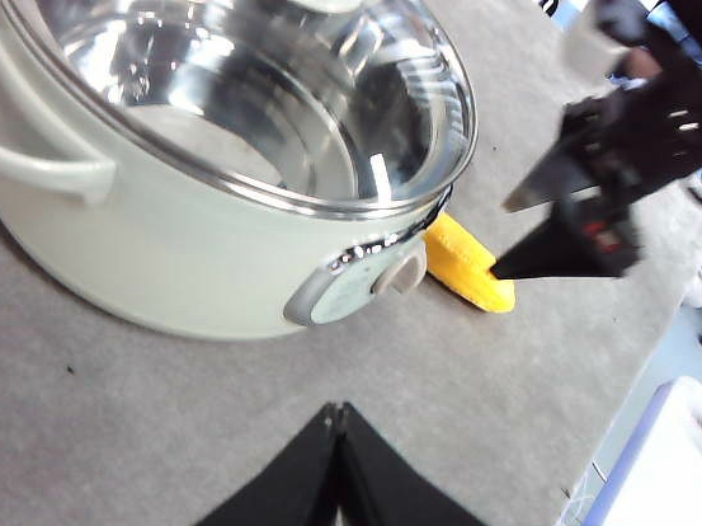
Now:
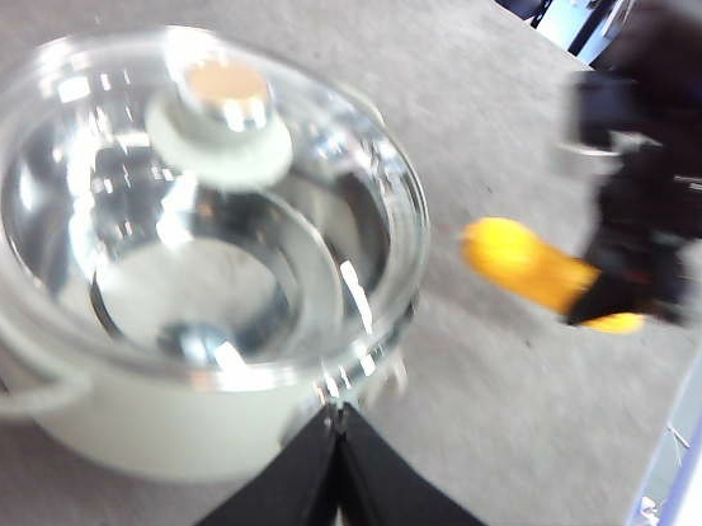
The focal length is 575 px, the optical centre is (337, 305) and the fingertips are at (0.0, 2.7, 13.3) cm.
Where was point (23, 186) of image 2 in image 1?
out of view
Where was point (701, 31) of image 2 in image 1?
out of view
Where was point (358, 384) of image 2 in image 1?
[384, 254]
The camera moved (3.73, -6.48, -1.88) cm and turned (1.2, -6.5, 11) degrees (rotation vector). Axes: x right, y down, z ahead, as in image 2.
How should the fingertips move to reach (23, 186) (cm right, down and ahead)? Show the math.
Match in image 1: out of view, so can't triangulate
Depth ≈ 30.3 cm
Right of the camera = (x - centre x) × depth / focal length = (23 - 337) × 30.3 / 575 = -16.5 cm
Down from the camera = (y - centre y) × depth / focal length = (186 - 305) × 30.3 / 575 = -6.3 cm
Offset = (right, down, depth) - fingertips = (-16.5, -6.3, 30.3) - (0.0, 2.7, 13.3) = (-16.5, -9.0, 17.0) cm
Would closing now pinch that exact spot? no
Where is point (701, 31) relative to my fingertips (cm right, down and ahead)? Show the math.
Match in image 1: out of view, so can't triangulate
Depth ≈ 27.0 cm
Right of the camera = (x - centre x) × depth / focal length = (701 - 337) × 27.0 / 575 = 17.1 cm
Down from the camera = (y - centre y) × depth / focal length = (31 - 305) × 27.0 / 575 = -12.9 cm
Offset = (right, down, depth) - fingertips = (17.1, -12.9, 27.0) - (0.0, 2.7, 13.3) = (17.1, -15.6, 13.7) cm
Would closing now pinch that exact spot? no
